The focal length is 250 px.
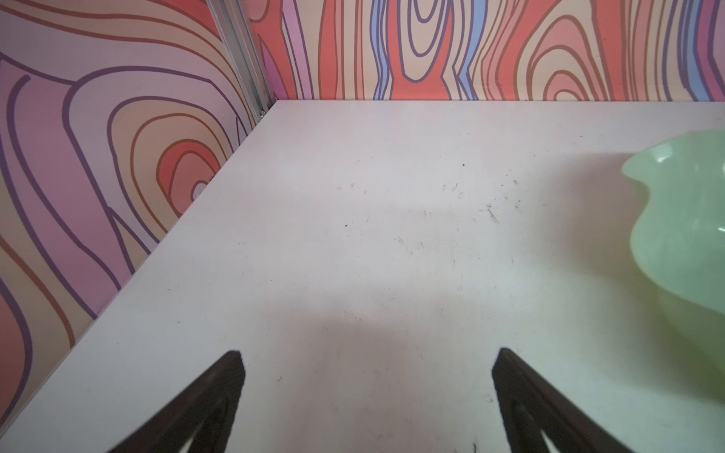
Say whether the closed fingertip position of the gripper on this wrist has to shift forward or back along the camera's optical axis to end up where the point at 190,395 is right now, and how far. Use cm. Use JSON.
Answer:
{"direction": "back", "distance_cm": 2.3}

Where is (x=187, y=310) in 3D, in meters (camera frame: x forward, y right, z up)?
(0.199, -0.139, -0.064)

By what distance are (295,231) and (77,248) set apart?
203mm

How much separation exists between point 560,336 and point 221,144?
1.492 ft

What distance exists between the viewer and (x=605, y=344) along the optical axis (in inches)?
6.19

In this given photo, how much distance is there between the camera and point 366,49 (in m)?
0.38

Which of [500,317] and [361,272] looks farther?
[361,272]

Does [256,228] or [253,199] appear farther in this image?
[253,199]

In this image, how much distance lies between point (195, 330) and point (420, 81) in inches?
16.18

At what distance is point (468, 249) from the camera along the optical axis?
0.688ft

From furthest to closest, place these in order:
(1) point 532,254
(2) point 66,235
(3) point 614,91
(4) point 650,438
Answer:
(3) point 614,91 → (2) point 66,235 → (1) point 532,254 → (4) point 650,438

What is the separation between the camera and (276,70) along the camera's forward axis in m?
0.43

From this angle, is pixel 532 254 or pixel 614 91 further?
pixel 614 91

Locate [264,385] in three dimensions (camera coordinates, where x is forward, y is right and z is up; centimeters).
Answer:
(16.1, -6.3, -9.7)

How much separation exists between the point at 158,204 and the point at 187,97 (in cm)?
13.6

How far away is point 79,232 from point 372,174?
28.5 cm

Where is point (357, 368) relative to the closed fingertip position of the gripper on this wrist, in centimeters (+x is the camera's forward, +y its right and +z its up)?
(6.8, -0.4, -3.6)

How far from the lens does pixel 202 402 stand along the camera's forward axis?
0.240ft

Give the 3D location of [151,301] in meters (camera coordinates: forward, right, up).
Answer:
(0.207, -0.174, -0.060)

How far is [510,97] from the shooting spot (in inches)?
15.16

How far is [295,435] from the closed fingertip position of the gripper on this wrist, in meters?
0.09

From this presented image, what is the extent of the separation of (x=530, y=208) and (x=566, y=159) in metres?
0.09

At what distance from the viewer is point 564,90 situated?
14.39 inches

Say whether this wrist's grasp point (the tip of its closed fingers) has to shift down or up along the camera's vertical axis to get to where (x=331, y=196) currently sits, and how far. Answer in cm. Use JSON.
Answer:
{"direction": "up", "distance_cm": 7.6}

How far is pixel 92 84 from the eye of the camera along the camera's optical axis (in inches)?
9.33

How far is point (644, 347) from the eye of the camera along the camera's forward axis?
0.15 meters

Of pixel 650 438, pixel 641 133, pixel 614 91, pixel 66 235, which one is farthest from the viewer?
pixel 614 91
